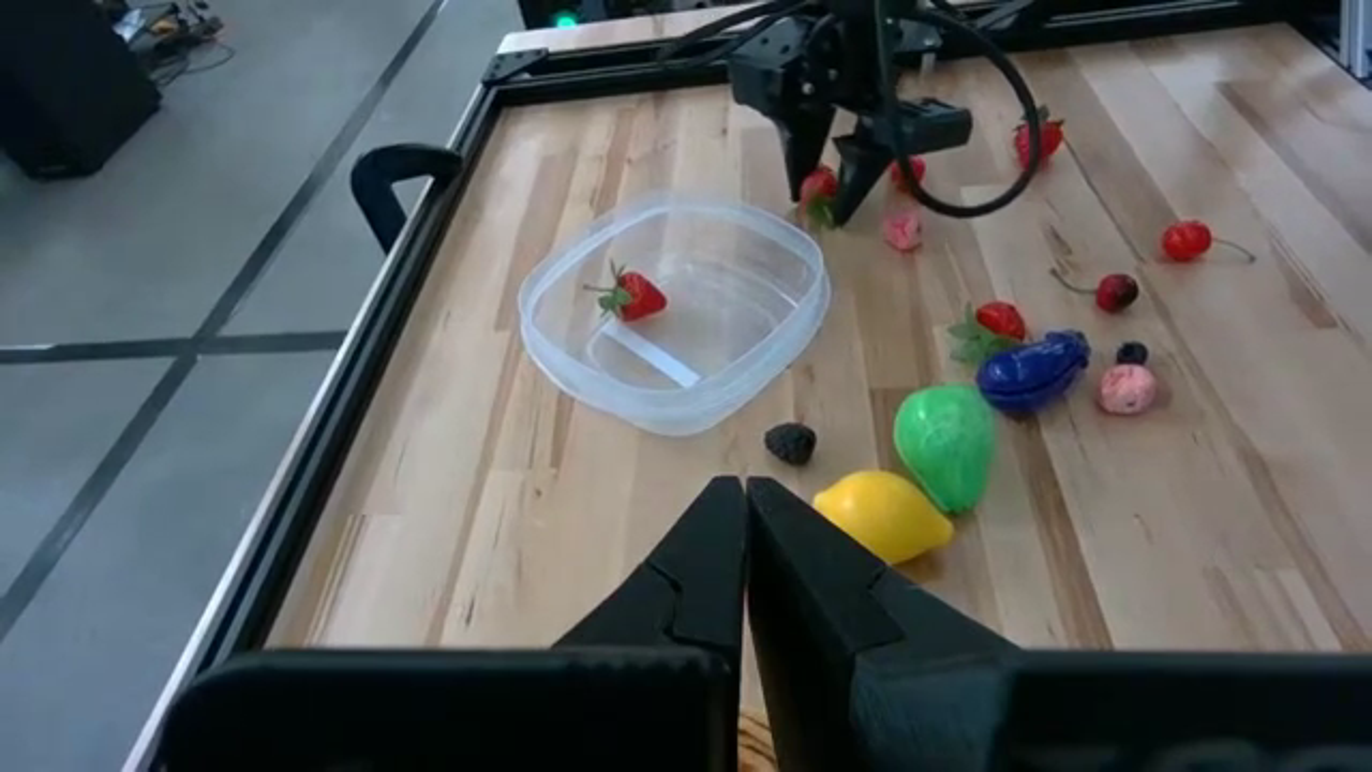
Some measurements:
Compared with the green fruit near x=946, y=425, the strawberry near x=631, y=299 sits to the left in the photo.
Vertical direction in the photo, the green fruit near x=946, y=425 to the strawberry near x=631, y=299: up.
